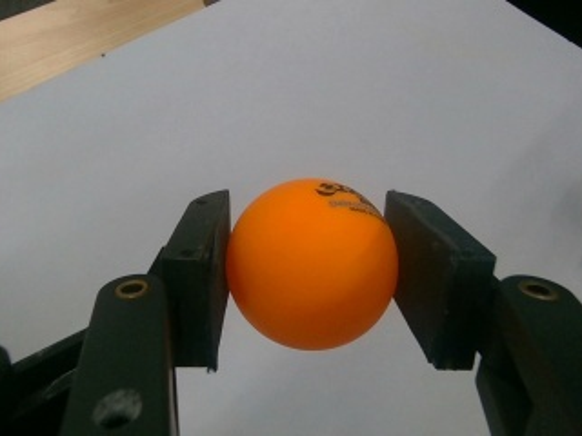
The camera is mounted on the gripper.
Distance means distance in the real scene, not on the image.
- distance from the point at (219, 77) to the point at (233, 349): 21.1 centimetres
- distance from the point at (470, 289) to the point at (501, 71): 38.7 centimetres
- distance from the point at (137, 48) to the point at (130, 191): 13.5 centimetres
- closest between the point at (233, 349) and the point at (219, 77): The point at (233, 349)
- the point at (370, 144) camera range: 31.3 centimetres
